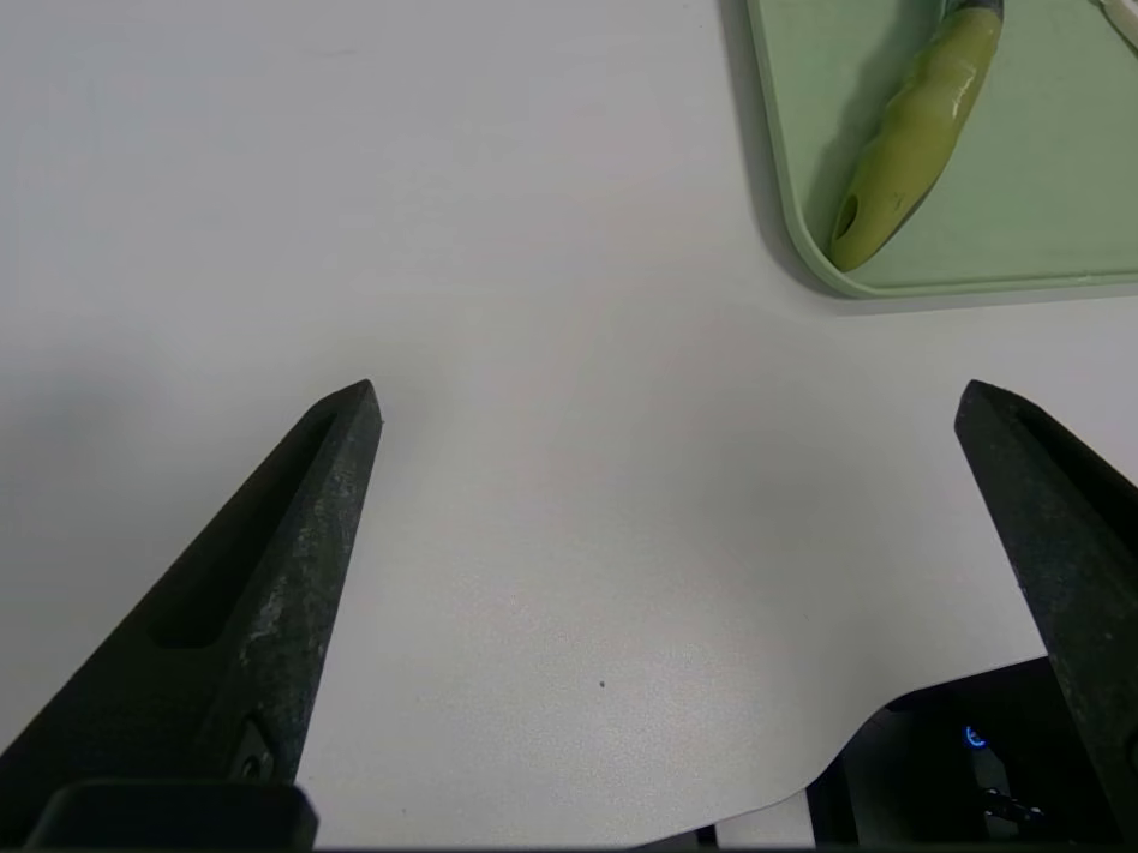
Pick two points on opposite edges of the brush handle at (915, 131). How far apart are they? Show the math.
True size ≈ 2.9 cm
Opposite edges: (881, 114), (952, 151)
Size in the image = √((952 - 881)² + (151 - 114)²) = 80 px
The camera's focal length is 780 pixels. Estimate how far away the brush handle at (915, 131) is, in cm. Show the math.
Depth = focal length · true size / size in the image = 780 · 2.9 / 80 = 28.3 cm
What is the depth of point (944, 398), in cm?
29.8
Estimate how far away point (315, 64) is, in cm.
24.4
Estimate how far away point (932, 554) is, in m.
0.29
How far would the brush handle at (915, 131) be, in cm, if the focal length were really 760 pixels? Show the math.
Depth = focal length · true size / size in the image = 760 · 2.9 / 80 = 27.6 cm
